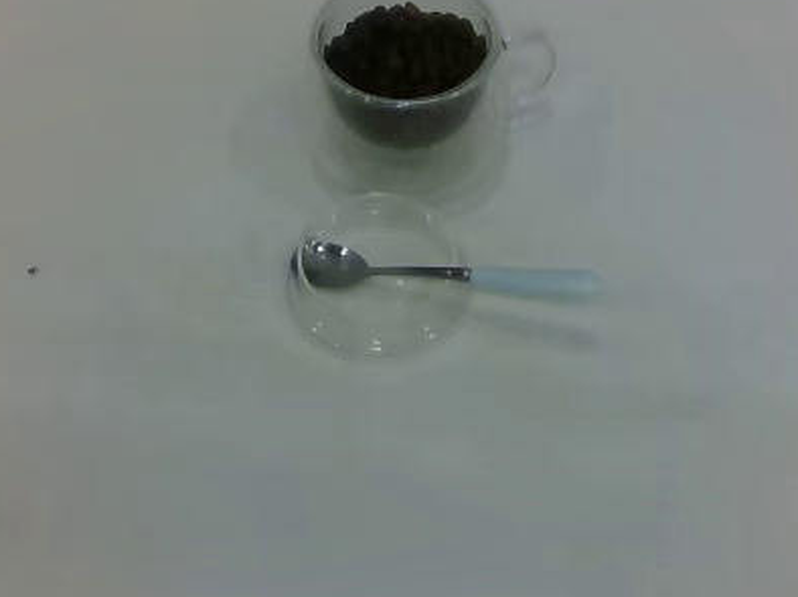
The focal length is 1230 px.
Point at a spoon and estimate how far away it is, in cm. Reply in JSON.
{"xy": [331, 266], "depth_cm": 56.8}
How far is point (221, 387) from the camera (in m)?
0.536
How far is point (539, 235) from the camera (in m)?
0.577
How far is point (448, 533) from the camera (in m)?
0.499
